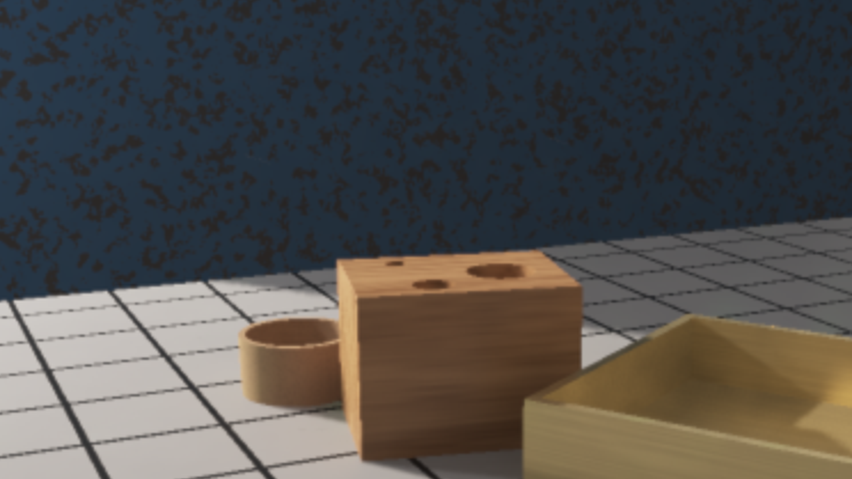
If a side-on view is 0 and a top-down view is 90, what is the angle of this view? 12 degrees
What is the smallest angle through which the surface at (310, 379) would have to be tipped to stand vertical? 1 degree
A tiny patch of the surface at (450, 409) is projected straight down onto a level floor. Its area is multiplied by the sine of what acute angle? 0 degrees
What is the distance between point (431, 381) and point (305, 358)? 3.1 inches
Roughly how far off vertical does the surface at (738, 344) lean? 0 degrees
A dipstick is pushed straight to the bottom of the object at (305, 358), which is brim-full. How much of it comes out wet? 0.9 inches
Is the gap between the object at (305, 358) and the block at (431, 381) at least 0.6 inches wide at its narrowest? no
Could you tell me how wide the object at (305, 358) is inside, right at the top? 1.7 inches
